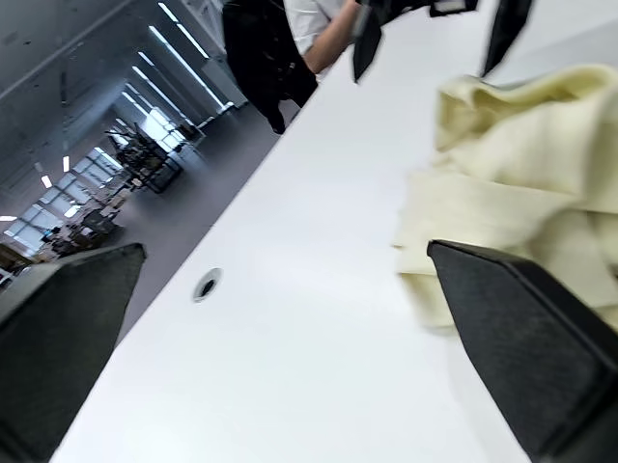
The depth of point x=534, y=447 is 2.2 inches.
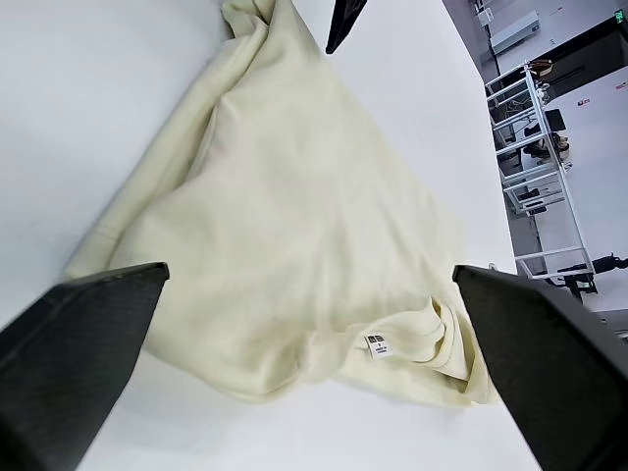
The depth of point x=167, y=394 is 4.5 inches.
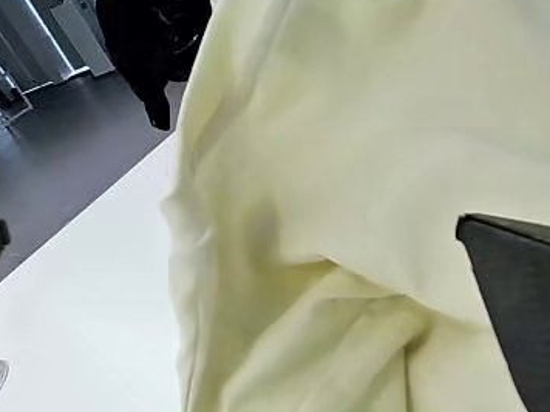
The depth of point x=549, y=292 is 2.7 inches.
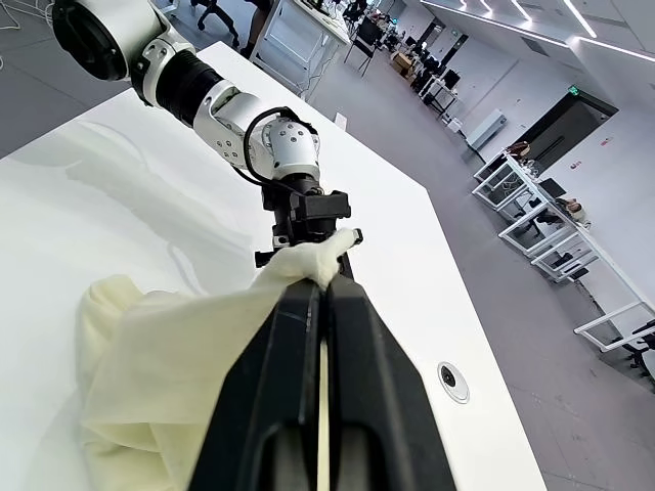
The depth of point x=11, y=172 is 10.6 inches.
